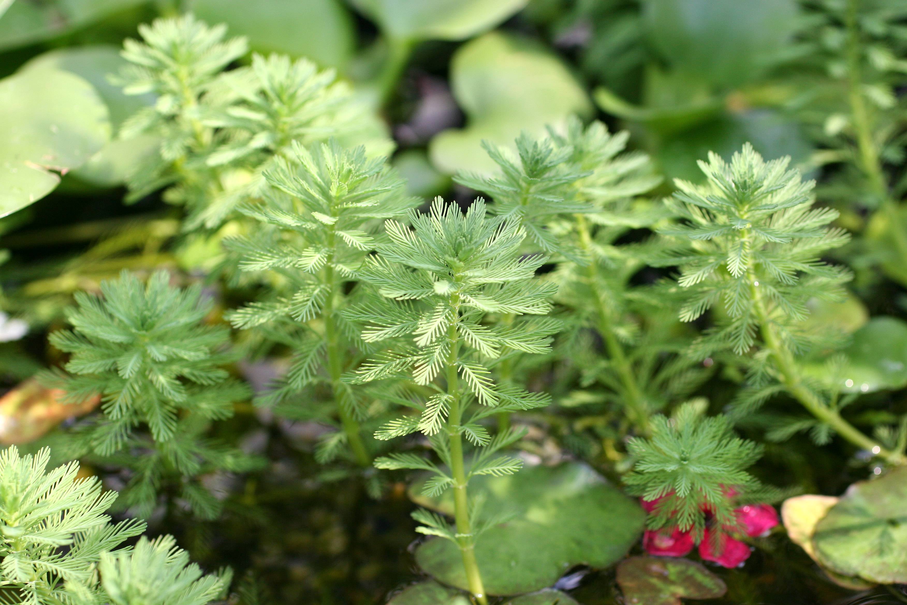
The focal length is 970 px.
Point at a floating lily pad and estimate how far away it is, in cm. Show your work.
Position in the image: (539, 528)
Endpoints: (415, 555), (638, 506)
Size in the image = sqrt((638 - 415)^2 + (555 - 506)^2) = 228 px
True size: about 11.1 cm
Distance = focal length * true size / size in the image = 970 * 11.1 / 228 = 47.2 cm
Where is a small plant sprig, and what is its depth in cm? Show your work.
Position in the image: (319, 271)
Endpoints: (319, 459), (325, 143)
Size in the image = sqrt((325 - 319)^2 + (459 - 143)^2) = 316 px
True size: about 13.7 cm
Distance = focal length * true size / size in the image = 970 * 13.7 / 316 = 42.1 cm
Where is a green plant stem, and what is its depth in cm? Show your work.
Position in the image: (338, 363)
Endpoints: (329, 234), (356, 462)
Size in the image = sqrt((356 - 329)^2 + (462 - 234)^2) = 230 px
True size: about 10.8 cm
Distance = focal length * true size / size in the image = 970 * 10.8 / 230 = 45.5 cm
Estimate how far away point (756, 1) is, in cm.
62.2
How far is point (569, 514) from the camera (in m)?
0.478
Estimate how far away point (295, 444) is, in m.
0.542
